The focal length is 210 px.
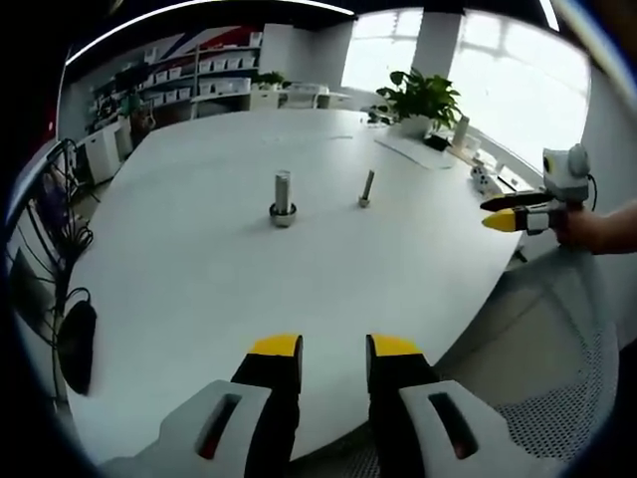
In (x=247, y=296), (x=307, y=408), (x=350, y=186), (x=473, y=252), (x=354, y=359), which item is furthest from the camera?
(x=350, y=186)

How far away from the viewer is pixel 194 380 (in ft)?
0.383

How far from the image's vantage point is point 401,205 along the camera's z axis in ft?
1.154

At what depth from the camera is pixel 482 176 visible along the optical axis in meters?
0.518

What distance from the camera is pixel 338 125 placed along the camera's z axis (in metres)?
0.755

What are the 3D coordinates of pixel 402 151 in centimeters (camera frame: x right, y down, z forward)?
(24.0, -29.9, 62.5)

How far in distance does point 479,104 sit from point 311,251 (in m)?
3.261

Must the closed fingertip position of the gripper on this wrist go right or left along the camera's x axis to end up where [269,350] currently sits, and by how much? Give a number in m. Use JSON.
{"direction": "left", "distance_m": 0.025}

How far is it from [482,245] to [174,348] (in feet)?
1.507

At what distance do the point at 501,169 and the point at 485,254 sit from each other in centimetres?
106.3

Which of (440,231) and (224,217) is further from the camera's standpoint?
(440,231)

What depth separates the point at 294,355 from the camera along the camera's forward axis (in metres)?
0.083

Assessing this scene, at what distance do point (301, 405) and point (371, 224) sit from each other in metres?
0.242

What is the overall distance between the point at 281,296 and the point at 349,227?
13.7cm

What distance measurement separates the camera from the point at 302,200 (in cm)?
31.4

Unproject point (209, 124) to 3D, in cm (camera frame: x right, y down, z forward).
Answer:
(-48.1, -46.7, 64.5)

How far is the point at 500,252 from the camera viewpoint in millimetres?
307

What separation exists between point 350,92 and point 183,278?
4.910 meters

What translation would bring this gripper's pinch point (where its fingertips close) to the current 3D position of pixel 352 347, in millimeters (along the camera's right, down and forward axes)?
(22, 40, 42)

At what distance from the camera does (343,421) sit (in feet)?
0.384

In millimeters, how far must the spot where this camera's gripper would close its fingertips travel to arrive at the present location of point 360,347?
66

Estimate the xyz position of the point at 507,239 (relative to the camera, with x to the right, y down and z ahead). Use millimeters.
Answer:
(396, -6, 349)

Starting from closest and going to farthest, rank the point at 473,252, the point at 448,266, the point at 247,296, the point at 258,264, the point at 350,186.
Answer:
the point at 247,296 → the point at 258,264 → the point at 448,266 → the point at 473,252 → the point at 350,186

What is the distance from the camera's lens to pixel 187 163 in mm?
377

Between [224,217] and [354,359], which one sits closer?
[354,359]

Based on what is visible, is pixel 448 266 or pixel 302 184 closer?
pixel 448 266

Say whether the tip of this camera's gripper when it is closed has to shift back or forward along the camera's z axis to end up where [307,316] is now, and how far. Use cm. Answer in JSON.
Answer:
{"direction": "forward", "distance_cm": 5.8}
